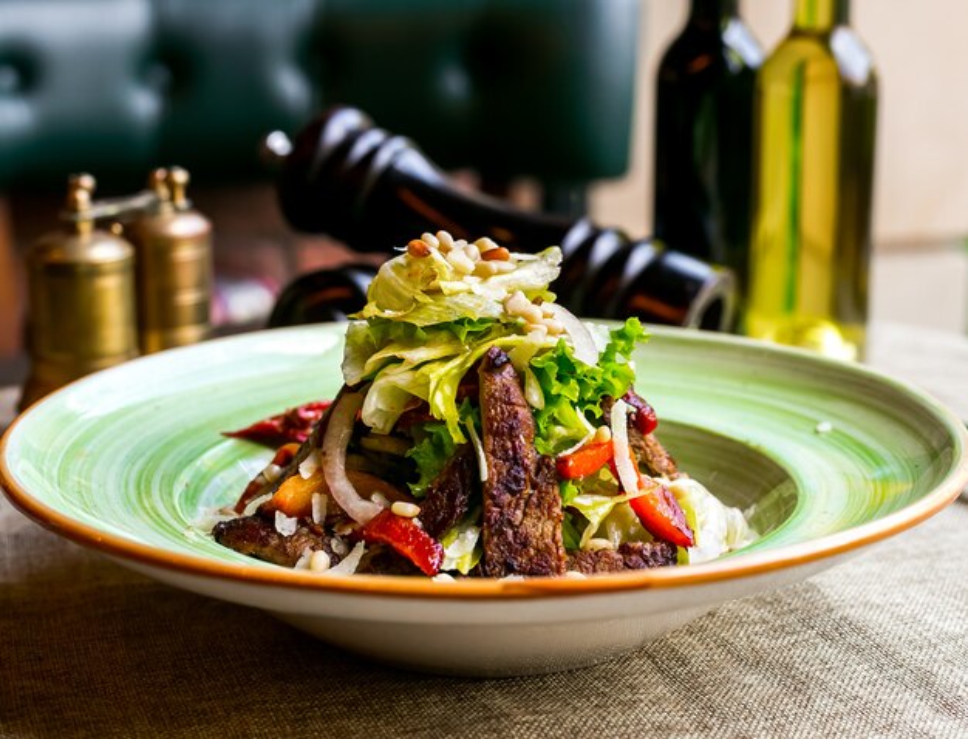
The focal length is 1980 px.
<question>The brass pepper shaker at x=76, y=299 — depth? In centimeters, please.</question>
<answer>roughly 78.5cm</answer>
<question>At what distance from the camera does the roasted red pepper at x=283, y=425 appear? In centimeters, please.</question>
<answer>roughly 64.7cm</answer>
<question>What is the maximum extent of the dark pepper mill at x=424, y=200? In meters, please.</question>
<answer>roughly 0.208m</answer>
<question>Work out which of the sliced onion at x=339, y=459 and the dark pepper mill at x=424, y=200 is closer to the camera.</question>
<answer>the sliced onion</answer>
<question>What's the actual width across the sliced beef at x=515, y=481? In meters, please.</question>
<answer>roughly 0.020m</answer>
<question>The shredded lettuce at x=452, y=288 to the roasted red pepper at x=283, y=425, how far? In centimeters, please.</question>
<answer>roughly 11.0cm</answer>
